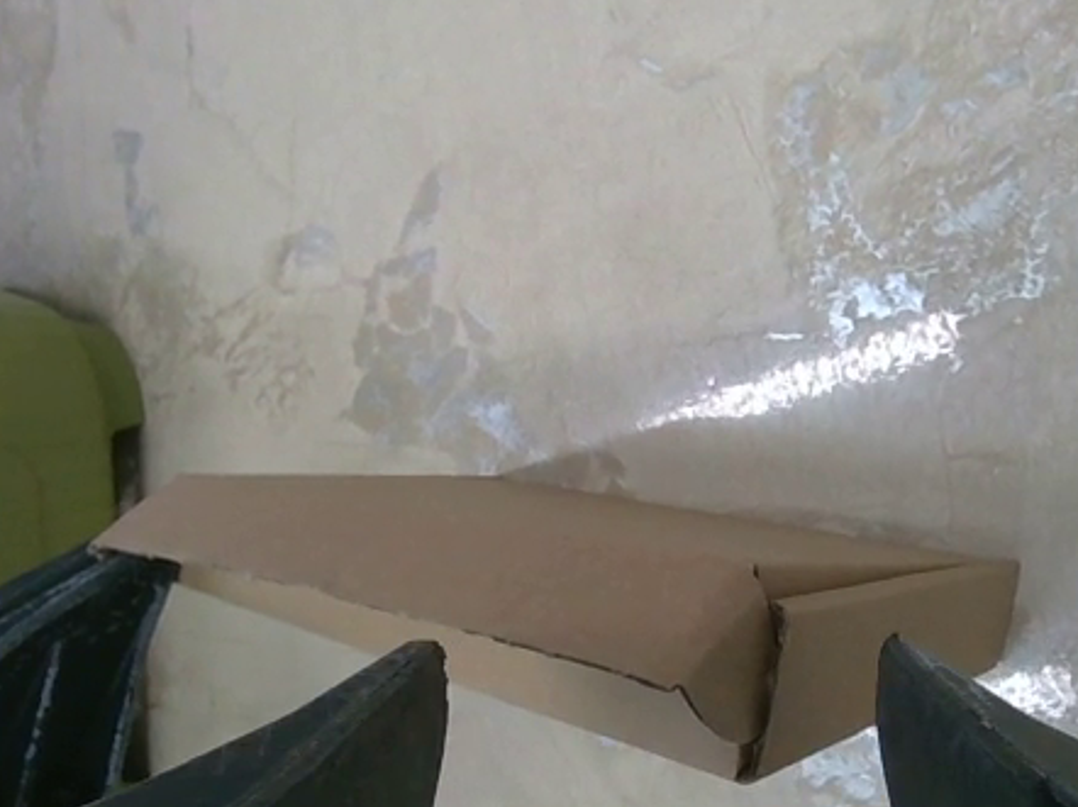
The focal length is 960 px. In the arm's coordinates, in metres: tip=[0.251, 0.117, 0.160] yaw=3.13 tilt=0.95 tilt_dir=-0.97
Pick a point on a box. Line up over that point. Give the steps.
Box: at (549, 581)
Going straight down, the gripper lands at: (656, 661)
Error right in the picture ≈ -0.030 m
Error up in the picture ≈ 0.008 m
Picture right, in the arm's axes = (cos(yaw), sin(yaw)) = (cos(3.13), sin(3.13)) = (-1.000, 0.012)
Picture up, in the arm's axes = (-sin(yaw), cos(yaw)) = (-0.012, -1.000)
Move = error right × picture right + error up × picture up = -0.030 × (-1.000, 0.012) + 0.008 × (-0.012, -1.000) = (0.030, -0.008) m
Target = tip + move = (0.251, 0.117) + (0.030, -0.008) = (0.281, 0.109) m
Length of the move = √(0.030² + (-0.008)²) = 0.031 m
Lined up already (within 0.02 m)? 0.031 ≥ 0.02, so no
